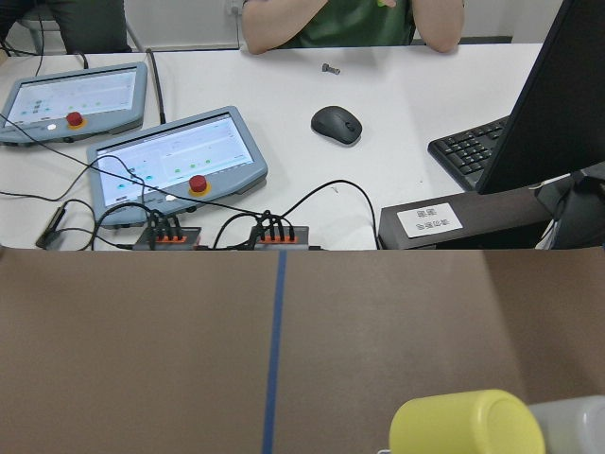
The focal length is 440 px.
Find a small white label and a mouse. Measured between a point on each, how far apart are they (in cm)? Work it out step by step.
Small white label: at (431, 219), depth ≈ 62.1 cm
Mouse: at (333, 122), depth ≈ 83.4 cm
Difference in the image plane ≈ 22.6 cm
Depth difference = 83.4 - 62.1 = 21.3 cm
Total distance = √(difference in the image plane² + depth difference²) = √(22.6² + 21.3²) = 31.1 cm
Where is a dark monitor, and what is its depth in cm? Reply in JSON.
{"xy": [553, 134], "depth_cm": 49.8}
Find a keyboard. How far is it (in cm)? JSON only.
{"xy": [463, 153], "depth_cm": 77.9}
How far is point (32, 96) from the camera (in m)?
0.940
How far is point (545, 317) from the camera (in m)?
0.482
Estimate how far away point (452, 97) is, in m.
0.914
